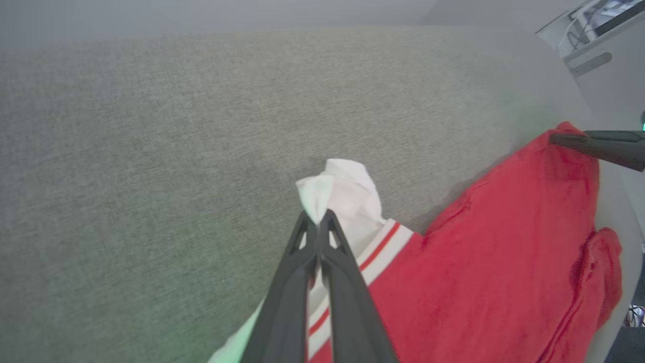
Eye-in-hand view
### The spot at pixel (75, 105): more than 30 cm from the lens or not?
no

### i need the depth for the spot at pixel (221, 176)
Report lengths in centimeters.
16.1 cm

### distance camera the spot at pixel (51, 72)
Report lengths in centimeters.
15.1 cm

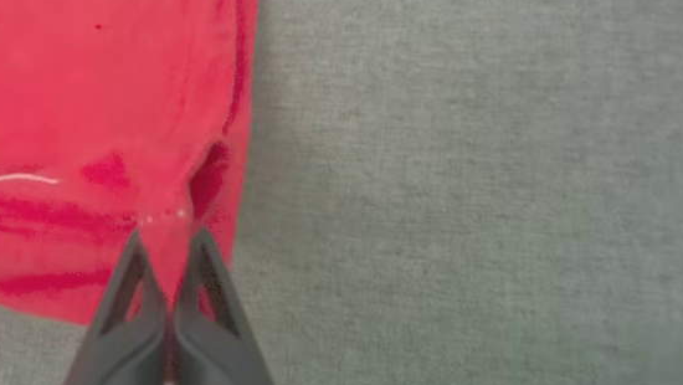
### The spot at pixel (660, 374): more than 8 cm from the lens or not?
yes

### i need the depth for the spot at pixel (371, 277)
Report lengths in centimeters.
18.5 cm

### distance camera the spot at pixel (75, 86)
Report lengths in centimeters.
18.7 cm

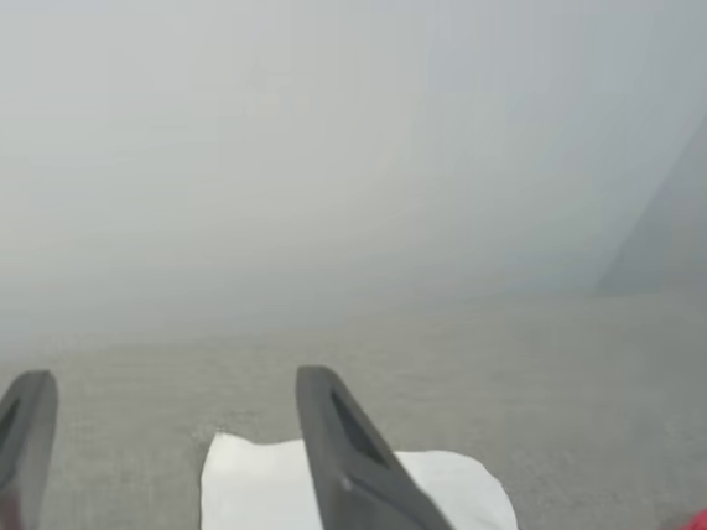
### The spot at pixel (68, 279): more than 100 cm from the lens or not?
no

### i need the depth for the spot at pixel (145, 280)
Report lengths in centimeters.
49.5 cm

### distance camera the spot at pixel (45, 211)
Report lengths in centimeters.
42.2 cm

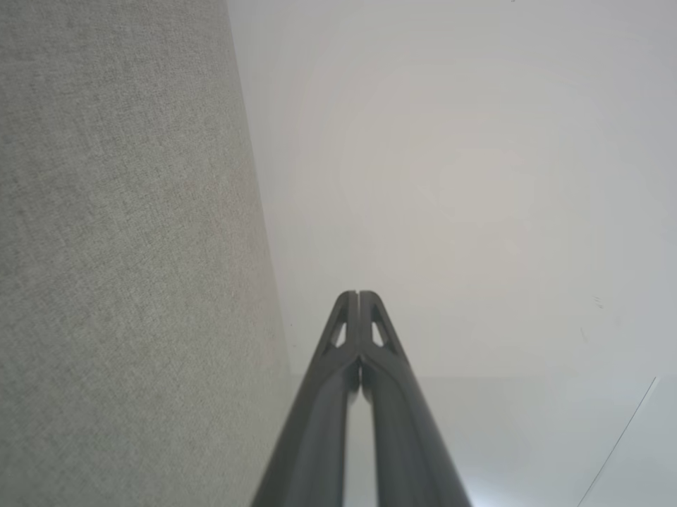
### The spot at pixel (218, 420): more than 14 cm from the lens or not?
yes

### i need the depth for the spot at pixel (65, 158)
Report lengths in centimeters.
15.1 cm

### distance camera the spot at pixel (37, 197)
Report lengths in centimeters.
13.9 cm

